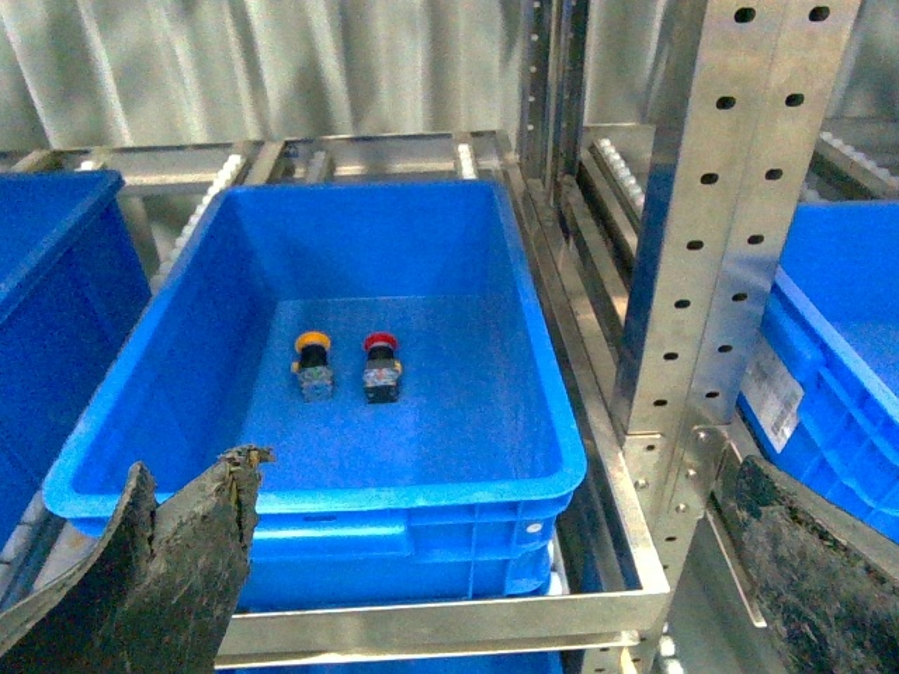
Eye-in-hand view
The off-center distance of the blue box @ <819, 403> from the gripper centerline is 0.277 m to the right.
Getting the fingertips onto the large deep bright-blue plastic box @ <429, 494> requires moving 0.021 m to the left, 0.168 m down and 0.161 m forward.
The forward distance from the fingertips along the gripper's pointing direction to the blue box @ <819, 403> is 0.274 m.
